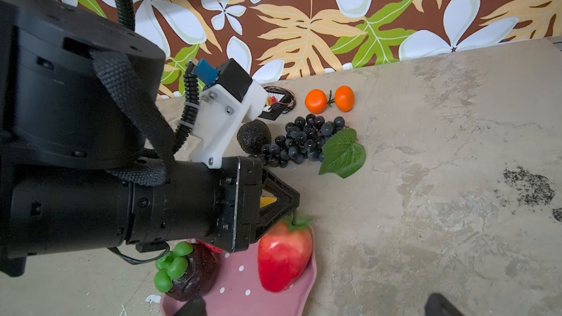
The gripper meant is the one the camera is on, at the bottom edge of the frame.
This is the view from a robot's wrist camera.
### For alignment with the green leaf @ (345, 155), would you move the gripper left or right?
right

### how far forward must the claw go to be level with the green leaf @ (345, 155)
about 29.1 cm

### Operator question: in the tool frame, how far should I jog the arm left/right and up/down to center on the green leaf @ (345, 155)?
right: 4.7 cm / down: 7.0 cm

